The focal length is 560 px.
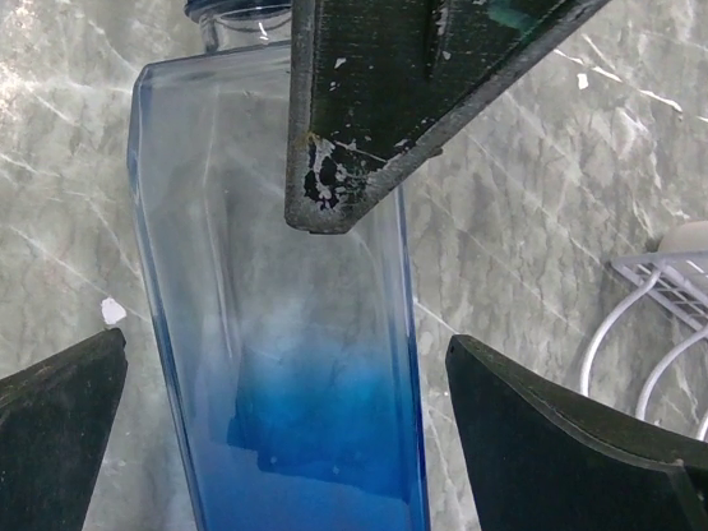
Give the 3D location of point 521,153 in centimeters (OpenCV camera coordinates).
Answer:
(7.8, -5.3, 27.1)

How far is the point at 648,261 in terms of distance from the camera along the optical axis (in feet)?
0.874

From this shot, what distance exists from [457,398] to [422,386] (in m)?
0.112

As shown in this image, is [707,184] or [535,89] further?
[707,184]

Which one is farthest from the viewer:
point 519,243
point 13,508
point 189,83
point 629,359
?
point 629,359

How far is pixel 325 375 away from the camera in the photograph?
127mm

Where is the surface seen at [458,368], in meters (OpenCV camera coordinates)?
(0.025, 0.025, 0.138)

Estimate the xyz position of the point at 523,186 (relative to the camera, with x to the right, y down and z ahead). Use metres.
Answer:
(0.079, -0.037, 0.271)

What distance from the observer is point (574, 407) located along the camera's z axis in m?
0.095

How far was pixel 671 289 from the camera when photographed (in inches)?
11.18

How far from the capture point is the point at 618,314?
27.2 cm

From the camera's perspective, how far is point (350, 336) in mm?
127

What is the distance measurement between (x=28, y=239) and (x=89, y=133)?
4.6cm

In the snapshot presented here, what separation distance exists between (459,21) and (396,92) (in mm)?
15

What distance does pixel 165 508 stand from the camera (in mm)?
211

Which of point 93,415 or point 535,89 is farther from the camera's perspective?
point 535,89

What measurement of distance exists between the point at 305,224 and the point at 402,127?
0.083ft

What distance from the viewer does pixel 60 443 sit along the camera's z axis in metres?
0.107

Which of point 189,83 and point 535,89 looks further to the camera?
point 535,89

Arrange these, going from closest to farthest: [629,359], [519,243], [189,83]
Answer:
[189,83]
[519,243]
[629,359]

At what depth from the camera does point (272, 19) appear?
0.123 metres

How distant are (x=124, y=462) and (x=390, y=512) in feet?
0.404

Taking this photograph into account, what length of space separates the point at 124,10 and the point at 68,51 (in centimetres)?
2.7
